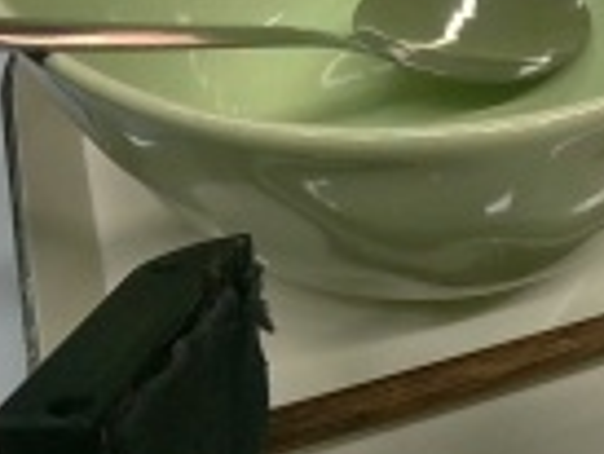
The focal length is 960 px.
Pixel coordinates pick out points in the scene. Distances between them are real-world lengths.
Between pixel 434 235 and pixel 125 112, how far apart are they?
38 millimetres

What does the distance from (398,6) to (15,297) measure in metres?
0.085

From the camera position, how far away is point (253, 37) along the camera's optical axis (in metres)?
0.134

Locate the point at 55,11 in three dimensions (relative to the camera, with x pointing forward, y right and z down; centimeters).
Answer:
(14.1, -3.3, -2.9)

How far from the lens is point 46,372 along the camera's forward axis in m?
0.073

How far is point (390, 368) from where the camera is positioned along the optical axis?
0.155 m

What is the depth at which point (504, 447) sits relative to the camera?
143mm

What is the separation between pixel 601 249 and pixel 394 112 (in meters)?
0.045

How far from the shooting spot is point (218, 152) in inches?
4.15

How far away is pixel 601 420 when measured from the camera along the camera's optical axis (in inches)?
5.61

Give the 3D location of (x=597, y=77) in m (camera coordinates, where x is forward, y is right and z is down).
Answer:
(0.171, 0.054, -0.028)

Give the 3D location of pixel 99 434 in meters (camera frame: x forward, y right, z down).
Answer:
(0.065, -0.013, 0.014)

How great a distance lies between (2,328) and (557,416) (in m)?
0.096

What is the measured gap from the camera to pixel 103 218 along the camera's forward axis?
182 millimetres

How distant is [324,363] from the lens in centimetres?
15.8

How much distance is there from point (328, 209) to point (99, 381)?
0.151 feet

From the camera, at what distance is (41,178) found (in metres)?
0.173
